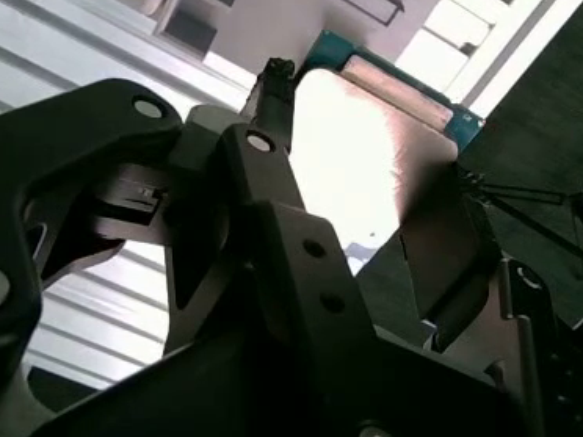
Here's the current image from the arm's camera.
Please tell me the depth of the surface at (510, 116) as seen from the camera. 1328mm.
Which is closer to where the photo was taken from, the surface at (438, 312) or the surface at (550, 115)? The surface at (438, 312).
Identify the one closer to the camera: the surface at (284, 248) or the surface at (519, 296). The surface at (284, 248).
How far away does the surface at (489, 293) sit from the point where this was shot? 119mm.
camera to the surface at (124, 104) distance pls 103mm.
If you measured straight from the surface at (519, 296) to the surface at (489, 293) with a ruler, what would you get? 10mm.
